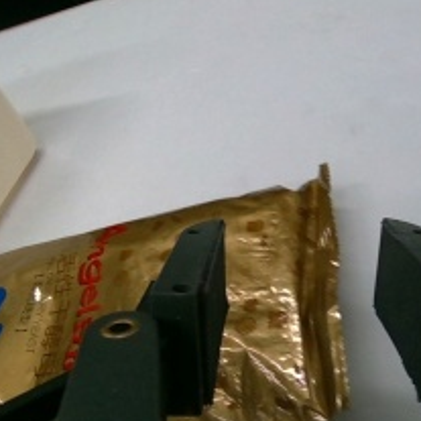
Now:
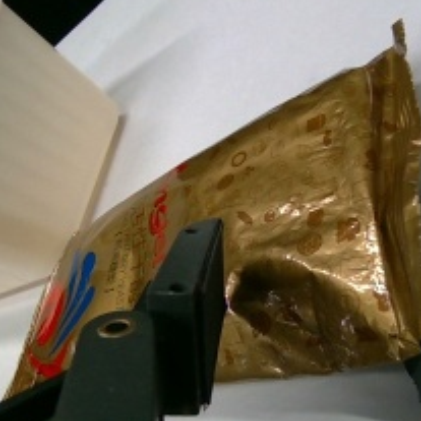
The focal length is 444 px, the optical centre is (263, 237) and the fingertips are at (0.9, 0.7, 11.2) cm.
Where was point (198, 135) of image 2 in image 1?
[124, 195]
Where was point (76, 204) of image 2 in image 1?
out of view
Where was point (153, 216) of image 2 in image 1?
[84, 268]
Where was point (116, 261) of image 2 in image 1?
[33, 302]
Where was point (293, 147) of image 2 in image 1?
[234, 241]
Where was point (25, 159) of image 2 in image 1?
out of view
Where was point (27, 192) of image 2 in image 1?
out of view
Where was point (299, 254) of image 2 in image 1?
[235, 332]
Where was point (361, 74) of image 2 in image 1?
[293, 196]
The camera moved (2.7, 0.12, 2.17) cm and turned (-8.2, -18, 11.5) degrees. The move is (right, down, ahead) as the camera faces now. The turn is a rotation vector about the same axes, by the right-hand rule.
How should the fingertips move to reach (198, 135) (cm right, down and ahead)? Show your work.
Match in image 1: (124, 195)
Lens distortion: small
Without the rotation = (124, 195) rotated by (8.2, 18, -11.5) degrees = (254, 147)
Disparity in x = 254 - 198 = 56 px
Pixels from centre = 254 - 263 = -9 px
Depth = (focal length × move right - pixels from centre × move ahead) / disparity = (444 × 2.7 - (-9) × 2.17) / 56 = (1198.8 - (-19.53)) / 56 = 1218.33 / 56 = 21.8 cm
Right of the camera = (x - centre x) × depth / focal length = (198 - 263) × 21.8 / 444 = -3.2 cm
Down from the camera = (y - centre y) × depth / focal length = (135 - 237) × 21.8 / 444 = -5.0 cm
Offset = (right, down, depth) - fingertips = (-3.2, -5.0, 21.8) - (0.9, 0.7, 11.2) = (-4.1, -5.7, 10.6) cm
If I closed now, would that point be between the fingertips? no
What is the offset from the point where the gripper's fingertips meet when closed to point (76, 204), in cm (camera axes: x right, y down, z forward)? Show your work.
Match in image 1: out of view, so can't triangulate
Depth ≈ 25.0 cm
Right of the camera = (x - centre x) × depth / focal length = (76 - 263) × 25.0 / 444 = -10.5 cm
Down from the camera = (y - centre y) × depth / focal length = (204 - 237) × 25.0 / 444 = -1.9 cm
Offset = (right, down, depth) - fingertips = (-10.5, -1.9, 25.0) - (0.9, 0.7, 11.2) = (-11.4, -2.6, 13.8) cm
If I closed now, would that point be between the fingertips? no
